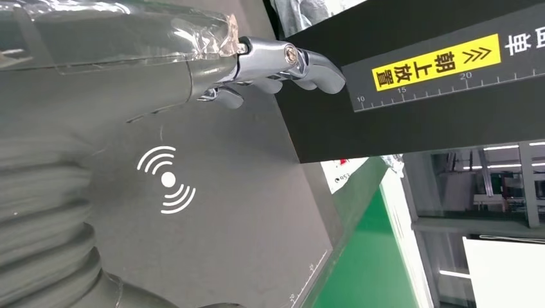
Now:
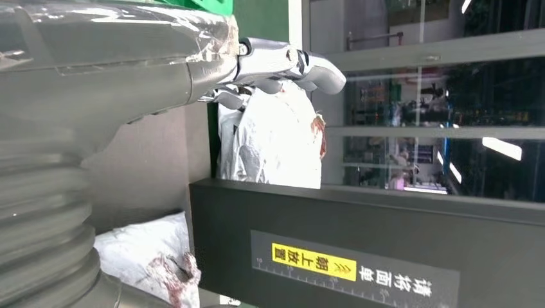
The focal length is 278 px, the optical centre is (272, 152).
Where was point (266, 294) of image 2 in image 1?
[379, 135]
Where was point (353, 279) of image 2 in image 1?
[498, 60]
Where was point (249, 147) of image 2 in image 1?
[312, 0]
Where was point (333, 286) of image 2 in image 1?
[467, 85]
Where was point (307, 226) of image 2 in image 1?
[414, 22]
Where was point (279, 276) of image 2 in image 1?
[390, 106]
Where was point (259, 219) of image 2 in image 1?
[350, 48]
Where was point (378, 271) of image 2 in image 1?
[538, 30]
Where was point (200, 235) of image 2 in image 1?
[287, 104]
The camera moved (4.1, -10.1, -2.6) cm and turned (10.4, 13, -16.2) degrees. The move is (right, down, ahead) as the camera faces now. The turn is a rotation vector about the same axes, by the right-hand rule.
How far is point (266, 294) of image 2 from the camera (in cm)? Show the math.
Same point in image 1: (379, 135)
Lens distortion: small
With the camera's turn undone = (379, 135) rotated by (-10.4, -13, 16.2) degrees = (306, 205)
Shift in y = 205 − 294 = -89 px
Pixels from centre = 205 − 152 = 53 px
Depth = (focal length × move down − pixels from centre × move ahead) / shift = (278 × (-10.1) − 53 × (-2.6)) / (-89) = (-2807.8 − (-137.8)) / (-89) = -2670 / (-89) = 30.0 cm
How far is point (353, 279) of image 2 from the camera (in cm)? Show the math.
Same point in image 1: (498, 60)
Lens distortion: small
With the camera's turn undone = (498, 60) rotated by (-10.4, -13, 16.2) degrees = (412, 169)
Shift in y = 169 − 279 = -110 px
Pixels from centre = 169 − 152 = 17 px
Depth = (focal length × move down − pixels from centre × move ahead) / shift = (278 × (-10.1) − 17 × (-2.6)) / (-110) = (-2807.8 − (-44.2)) / (-110) = -2763.6 / (-110) = 25.1 cm
